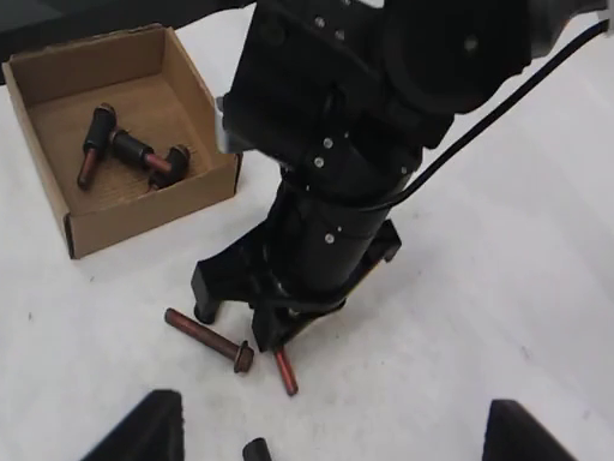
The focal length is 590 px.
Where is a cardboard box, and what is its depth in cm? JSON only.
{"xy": [139, 71], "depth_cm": 52.9}
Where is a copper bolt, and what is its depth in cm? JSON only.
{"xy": [283, 363], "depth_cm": 39.2}
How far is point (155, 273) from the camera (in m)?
0.421
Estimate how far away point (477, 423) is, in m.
0.409
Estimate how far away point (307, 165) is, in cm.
29.3
